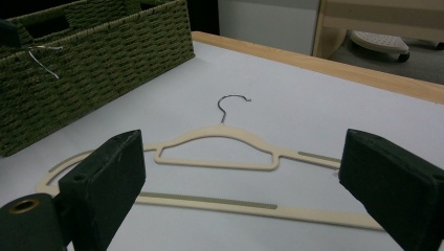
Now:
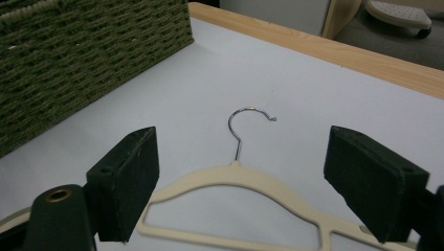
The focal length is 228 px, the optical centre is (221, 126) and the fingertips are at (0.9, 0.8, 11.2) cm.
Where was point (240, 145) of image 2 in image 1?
[225, 115]
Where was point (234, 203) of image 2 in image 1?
[219, 145]
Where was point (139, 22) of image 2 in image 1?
[156, 40]
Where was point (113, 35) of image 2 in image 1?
[139, 48]
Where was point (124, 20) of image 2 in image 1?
[146, 38]
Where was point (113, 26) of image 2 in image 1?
[139, 42]
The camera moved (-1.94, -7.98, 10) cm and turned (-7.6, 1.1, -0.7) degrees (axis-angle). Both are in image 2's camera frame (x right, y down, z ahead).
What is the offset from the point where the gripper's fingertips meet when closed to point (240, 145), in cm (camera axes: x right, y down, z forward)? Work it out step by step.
Match in image 1: (225, 115)
Lens distortion: small
Corrected for the turn = (225, 115) rotated by (7.6, -1.1, 0.7) degrees = (221, 84)
Parallax in y = 84 - 145 = -61 px
Pixels from centre = 84 - 126 = -42 px
Depth = (focal length · move down - pixels from centre · move ahead) / parallax = (228 · (-7.98) - (-42) · 10) / (-61) = (-1819.44 - (-420)) / (-61) = -1399.44 / (-61) = 22.9 cm
Right of the camera = (x - centre x) · depth / focal length = (240 - 221) · 22.9 / 228 = 1.9 cm
Down from the camera = (y - centre y) · depth / focal length = (145 - 126) · 22.9 / 228 = 1.9 cm
Offset = (right, down, depth) - fingertips = (1.9, 1.9, 22.9) - (0.9, 0.8, 11.2) = (1.0, 1.1, 11.7) cm
Between the fingers? no
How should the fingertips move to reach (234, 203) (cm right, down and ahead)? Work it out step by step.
Match in image 1: (219, 145)
Lens distortion: small
Corrected for the turn = (219, 145) rotated by (7.6, -1.1, 0.7) degrees = (215, 115)
Parallax in y = 115 - 203 = -88 px
Pixels from centre = 115 - 126 = -11 px
Depth = (focal length · move down - pixels from centre · move ahead) / parallax = (228 · (-7.98) - (-11) · 10) / (-88) = (-1819.44 - (-110)) / (-88) = -1709.44 / (-88) = 19.4 cm
Right of the camera = (x - centre x) · depth / focal length = (234 - 221) · 19.4 / 228 = 1.1 cm
Down from the camera = (y - centre y) · depth / focal length = (203 - 126) · 19.4 / 228 = 6.6 cm
Offset = (right, down, depth) - fingertips = (1.1, 6.6, 19.4) - (0.9, 0.8, 11.2) = (0.2, 5.8, 8.2) cm
Between the fingers? no
